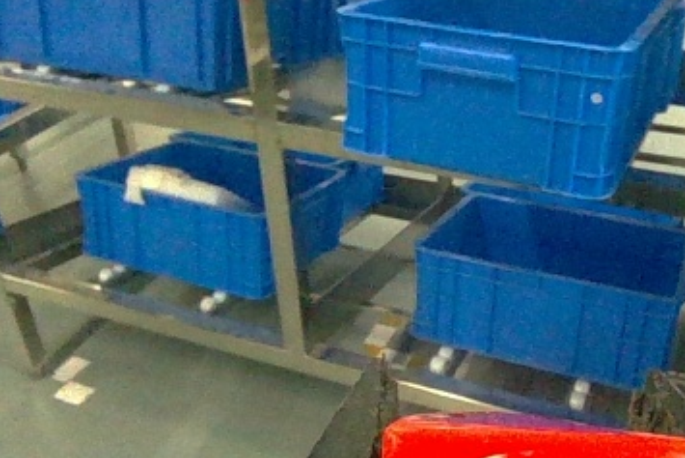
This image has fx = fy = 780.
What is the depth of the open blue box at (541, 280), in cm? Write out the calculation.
True size ≈ 40.6 cm
Edge pixels: (417, 254), (680, 310)
Size in the image = √((680 − 417)² + (310 − 254)²) = 269 px
Depth = focal length × true size / size in the image = 780 × 40.6 / 269 = 117.7 cm
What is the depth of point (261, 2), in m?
0.953
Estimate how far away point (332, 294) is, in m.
1.337
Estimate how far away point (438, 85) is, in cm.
82.1
